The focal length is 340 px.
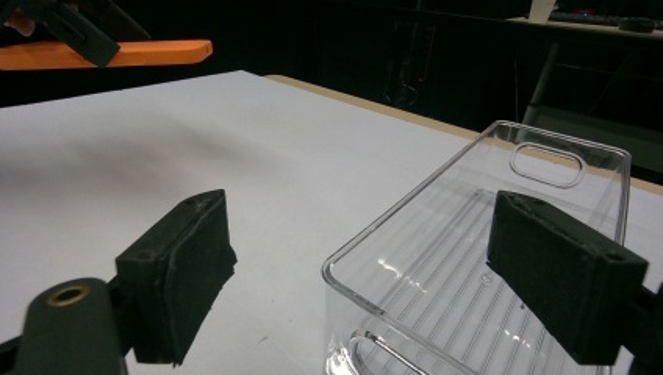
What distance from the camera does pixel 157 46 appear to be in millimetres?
276

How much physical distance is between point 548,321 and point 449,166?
15.9cm

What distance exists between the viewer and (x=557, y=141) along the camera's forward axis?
27.8 cm

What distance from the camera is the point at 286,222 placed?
28.4cm

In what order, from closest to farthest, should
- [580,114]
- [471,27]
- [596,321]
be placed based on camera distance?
[596,321] → [471,27] → [580,114]

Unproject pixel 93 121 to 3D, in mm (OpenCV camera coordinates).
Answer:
(-313, -87, 444)

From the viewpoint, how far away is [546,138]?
283 mm

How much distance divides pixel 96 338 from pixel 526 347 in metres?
0.22

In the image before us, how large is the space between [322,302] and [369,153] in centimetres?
22.7

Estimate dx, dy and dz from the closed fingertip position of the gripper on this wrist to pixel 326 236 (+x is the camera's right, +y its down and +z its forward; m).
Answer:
(-0.013, 0.033, 0.160)

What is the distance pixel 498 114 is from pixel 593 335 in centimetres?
192.5

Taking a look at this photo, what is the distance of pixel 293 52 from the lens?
1.56 metres

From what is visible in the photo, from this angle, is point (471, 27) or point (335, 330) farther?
point (471, 27)

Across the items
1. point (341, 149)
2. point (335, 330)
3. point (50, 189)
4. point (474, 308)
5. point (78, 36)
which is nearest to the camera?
point (335, 330)

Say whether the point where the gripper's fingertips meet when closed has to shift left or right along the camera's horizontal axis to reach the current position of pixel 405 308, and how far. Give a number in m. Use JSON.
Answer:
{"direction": "right", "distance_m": 0.038}

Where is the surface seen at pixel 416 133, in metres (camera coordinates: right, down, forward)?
(0.118, -0.073, 0.468)

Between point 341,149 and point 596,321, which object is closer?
point 596,321

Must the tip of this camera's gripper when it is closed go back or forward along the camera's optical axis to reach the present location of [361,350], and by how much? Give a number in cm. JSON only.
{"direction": "forward", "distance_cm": 2.5}

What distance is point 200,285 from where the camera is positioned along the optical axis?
7.7cm

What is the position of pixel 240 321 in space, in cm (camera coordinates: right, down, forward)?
(-5.4, 8.0, 20.1)

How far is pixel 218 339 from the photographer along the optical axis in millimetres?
190

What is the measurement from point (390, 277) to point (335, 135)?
26.9cm

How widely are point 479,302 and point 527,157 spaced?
26.7 cm

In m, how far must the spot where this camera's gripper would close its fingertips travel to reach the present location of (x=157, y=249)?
0.06

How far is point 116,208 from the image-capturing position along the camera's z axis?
0.29 m

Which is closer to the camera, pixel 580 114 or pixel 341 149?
pixel 341 149

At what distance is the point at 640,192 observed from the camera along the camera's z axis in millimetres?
354
